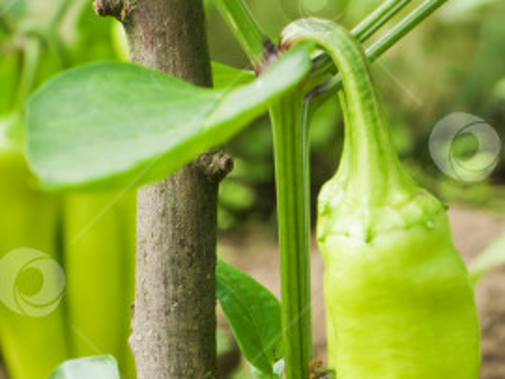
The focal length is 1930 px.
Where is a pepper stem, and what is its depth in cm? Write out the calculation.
Location: (360, 114)
Opposite edges: (318, 17), (388, 200)
Size in the image = sqrt((388 - 318)^2 + (200 - 17)^2) = 196 px
Physical size ≈ 4.0 cm
Distance = focal length * physical size / size in the image = 1930 * 4.0 / 196 = 39.4 cm
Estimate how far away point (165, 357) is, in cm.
45.5
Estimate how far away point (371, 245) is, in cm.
39.2
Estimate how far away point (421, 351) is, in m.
0.40
